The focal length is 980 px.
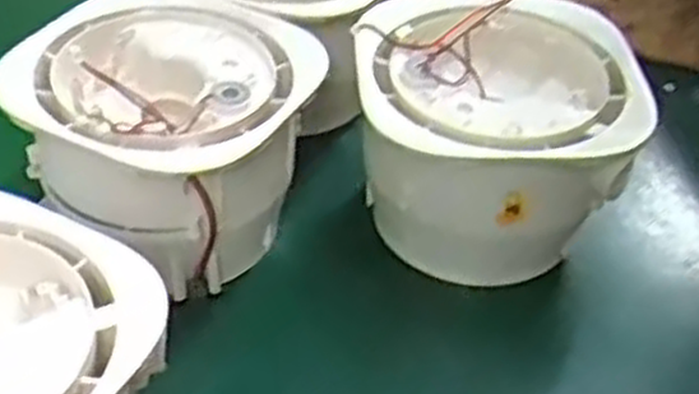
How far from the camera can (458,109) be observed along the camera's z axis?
1.559 feet

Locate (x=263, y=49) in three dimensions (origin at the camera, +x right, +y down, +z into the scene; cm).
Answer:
(-4.4, -7.6, 50.4)

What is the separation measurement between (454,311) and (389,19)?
0.164 m

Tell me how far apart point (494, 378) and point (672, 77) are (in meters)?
0.311

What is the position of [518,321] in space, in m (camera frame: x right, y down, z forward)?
(0.088, 0.065, 0.517)

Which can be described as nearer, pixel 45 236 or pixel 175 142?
pixel 45 236

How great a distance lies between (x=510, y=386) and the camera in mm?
475

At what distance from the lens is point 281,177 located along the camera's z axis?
510 mm

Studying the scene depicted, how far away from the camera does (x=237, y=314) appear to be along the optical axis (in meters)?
0.492

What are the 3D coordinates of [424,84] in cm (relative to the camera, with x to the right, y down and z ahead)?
(3.7, -5.5, 48.8)

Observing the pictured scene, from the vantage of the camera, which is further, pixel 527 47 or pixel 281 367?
pixel 527 47

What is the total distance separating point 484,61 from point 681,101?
0.672 ft

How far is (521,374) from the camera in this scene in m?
0.484

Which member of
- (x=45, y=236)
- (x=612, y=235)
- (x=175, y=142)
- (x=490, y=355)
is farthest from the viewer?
(x=612, y=235)

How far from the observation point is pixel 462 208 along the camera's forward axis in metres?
0.466

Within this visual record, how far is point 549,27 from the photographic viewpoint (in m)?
0.529

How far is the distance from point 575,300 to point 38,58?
0.374 metres

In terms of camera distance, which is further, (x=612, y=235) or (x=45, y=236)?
(x=612, y=235)

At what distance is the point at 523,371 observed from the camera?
48.6 centimetres

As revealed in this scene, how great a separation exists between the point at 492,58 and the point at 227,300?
0.198m

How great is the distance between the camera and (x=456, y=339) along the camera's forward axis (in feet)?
1.654

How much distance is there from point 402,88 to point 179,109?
0.116 meters

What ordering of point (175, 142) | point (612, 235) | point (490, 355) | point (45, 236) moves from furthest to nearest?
point (612, 235), point (490, 355), point (175, 142), point (45, 236)
